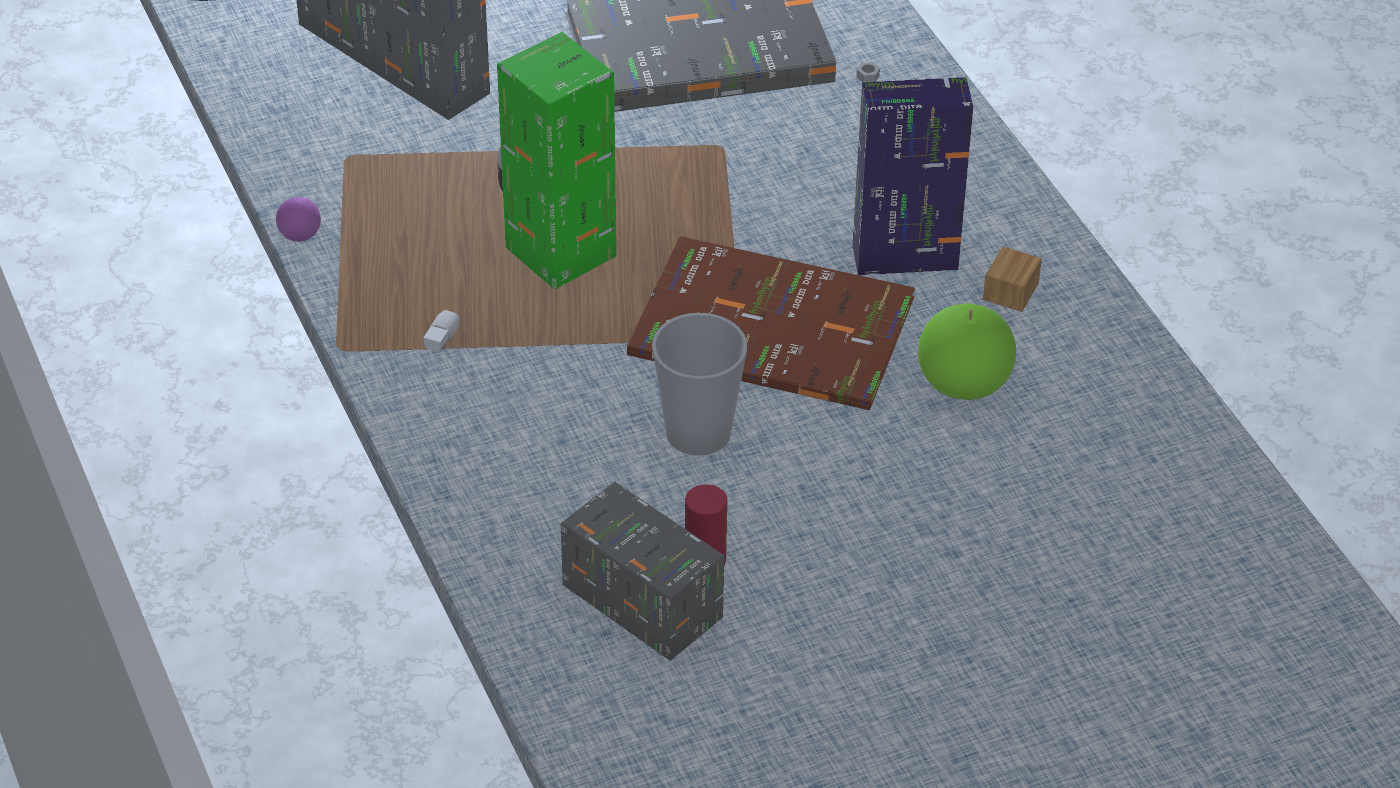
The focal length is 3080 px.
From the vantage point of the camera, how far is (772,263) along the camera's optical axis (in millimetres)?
2717

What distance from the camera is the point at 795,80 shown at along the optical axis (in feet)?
9.53

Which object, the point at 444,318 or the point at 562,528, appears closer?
the point at 562,528

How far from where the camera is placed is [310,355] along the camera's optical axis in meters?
3.55

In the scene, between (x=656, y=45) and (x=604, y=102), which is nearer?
(x=604, y=102)

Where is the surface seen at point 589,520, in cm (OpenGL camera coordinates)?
(-8.7, -9.9, -241.0)

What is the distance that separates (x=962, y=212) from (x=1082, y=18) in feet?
4.57

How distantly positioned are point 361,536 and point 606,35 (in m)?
0.71

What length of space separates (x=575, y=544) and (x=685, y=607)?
0.10 m

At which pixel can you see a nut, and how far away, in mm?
(868, 72), 2926 mm

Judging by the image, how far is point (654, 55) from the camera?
2.90 metres

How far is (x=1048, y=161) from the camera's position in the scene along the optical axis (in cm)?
380.3

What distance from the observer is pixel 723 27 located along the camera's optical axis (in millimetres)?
2934

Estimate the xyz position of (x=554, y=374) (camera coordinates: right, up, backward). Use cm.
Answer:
(-12.4, 1.7, -263.2)

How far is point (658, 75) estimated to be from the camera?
9.453 feet

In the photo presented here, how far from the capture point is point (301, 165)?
282.3cm

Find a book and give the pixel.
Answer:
(785, 318)

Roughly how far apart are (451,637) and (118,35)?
3.697 ft

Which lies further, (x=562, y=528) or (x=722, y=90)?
(x=722, y=90)
